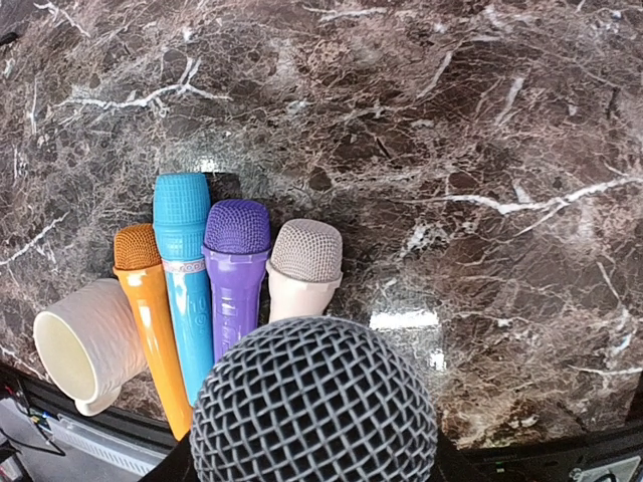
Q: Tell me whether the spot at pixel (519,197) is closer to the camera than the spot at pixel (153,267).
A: yes
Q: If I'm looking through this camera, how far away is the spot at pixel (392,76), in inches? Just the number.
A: 8.3
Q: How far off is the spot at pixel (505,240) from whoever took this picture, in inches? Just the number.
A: 8.4
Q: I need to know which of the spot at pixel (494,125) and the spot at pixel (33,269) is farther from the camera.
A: spot at pixel (33,269)
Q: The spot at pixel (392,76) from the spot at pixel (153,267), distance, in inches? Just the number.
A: 8.7
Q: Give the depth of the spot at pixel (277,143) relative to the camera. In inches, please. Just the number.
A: 9.4
